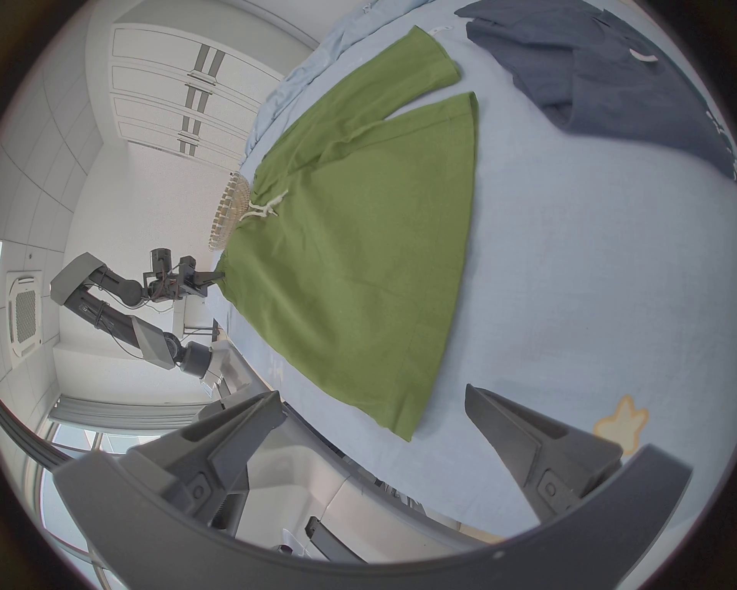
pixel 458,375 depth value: 11 centimeters
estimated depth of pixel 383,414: 13 centimeters
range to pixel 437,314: 12 centimeters
